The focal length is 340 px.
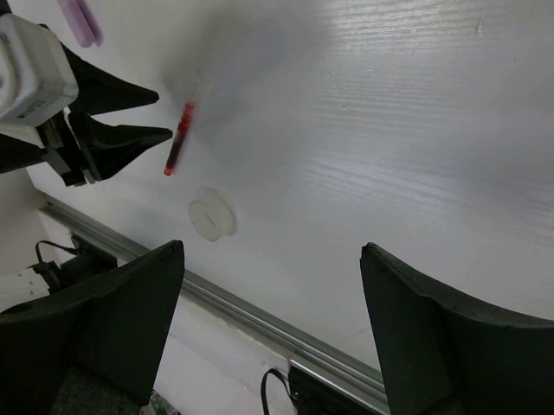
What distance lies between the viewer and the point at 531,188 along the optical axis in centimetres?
18.4

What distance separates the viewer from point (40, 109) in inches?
7.15

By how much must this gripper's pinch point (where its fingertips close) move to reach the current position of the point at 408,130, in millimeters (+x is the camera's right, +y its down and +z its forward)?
(83, -66, 62)

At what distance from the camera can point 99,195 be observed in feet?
1.879

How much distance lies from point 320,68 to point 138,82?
0.231 meters

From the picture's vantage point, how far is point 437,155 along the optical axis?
0.679 ft

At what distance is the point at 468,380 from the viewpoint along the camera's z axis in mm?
62

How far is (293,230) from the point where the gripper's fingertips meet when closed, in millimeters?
167

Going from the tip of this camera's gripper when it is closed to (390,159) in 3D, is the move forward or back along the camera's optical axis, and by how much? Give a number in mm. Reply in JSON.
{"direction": "forward", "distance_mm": 78}

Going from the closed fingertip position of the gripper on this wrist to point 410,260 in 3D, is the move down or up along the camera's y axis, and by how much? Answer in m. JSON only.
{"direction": "down", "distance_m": 0.022}

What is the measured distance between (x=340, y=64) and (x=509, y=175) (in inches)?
4.74

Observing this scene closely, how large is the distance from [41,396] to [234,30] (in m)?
0.258

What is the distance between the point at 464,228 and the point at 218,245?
27.5 centimetres

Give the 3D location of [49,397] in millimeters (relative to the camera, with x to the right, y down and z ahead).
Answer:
(-48, 39, 68)

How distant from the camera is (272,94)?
0.864 ft

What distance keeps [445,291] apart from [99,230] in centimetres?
69.0

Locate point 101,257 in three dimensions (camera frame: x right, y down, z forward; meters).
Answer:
(-0.374, 0.107, 0.690)

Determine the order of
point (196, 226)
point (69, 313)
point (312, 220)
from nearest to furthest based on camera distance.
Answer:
point (69, 313) → point (312, 220) → point (196, 226)

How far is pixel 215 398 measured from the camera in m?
0.662

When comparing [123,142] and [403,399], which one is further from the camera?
[123,142]

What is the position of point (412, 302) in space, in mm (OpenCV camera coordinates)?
(33, 25, 88)

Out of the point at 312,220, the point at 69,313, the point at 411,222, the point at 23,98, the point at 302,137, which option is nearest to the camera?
the point at 69,313

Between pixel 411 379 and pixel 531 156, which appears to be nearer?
pixel 411 379

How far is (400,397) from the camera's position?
99mm

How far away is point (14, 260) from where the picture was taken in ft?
2.794

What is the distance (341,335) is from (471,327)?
0.300 m

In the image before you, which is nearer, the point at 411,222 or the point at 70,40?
the point at 411,222
